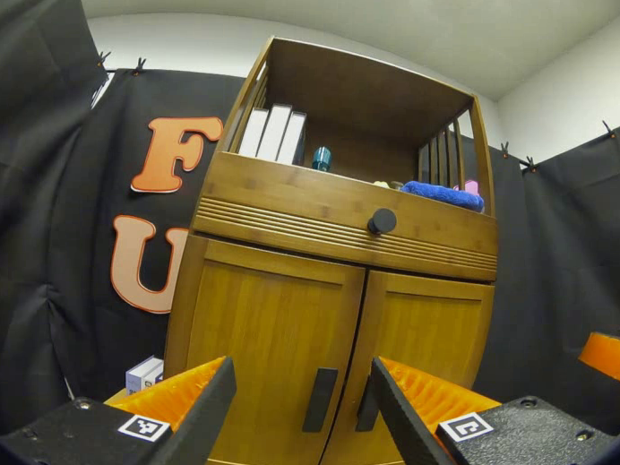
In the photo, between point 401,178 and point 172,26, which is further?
point 172,26

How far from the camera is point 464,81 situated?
2058mm

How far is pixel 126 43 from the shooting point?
1550 millimetres

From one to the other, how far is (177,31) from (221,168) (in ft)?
7.904

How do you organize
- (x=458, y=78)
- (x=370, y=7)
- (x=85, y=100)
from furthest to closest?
(x=458, y=78)
(x=370, y=7)
(x=85, y=100)

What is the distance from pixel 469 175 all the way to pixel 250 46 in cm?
195.8

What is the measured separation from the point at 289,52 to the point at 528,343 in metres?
1.482

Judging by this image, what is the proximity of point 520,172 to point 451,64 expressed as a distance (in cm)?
167.1

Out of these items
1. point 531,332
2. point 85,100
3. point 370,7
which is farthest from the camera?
point 370,7

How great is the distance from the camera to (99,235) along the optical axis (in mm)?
740

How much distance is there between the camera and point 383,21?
1720 millimetres

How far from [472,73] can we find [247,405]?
295.9 centimetres

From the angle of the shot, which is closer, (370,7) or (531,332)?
(531,332)

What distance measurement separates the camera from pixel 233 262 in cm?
39.7

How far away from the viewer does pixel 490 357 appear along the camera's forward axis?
0.837m

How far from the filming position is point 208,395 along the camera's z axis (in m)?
0.105

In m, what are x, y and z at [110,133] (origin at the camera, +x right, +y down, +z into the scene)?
(-0.711, -0.391, 0.786)

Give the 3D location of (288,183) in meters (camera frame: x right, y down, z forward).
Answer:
(-0.034, -0.087, 0.439)

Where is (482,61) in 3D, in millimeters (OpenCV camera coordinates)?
(1541, -1686, 1757)

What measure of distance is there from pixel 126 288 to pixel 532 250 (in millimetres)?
1545

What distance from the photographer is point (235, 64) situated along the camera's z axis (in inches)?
67.09

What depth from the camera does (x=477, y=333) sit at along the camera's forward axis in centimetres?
44.5

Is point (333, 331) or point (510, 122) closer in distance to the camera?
point (333, 331)
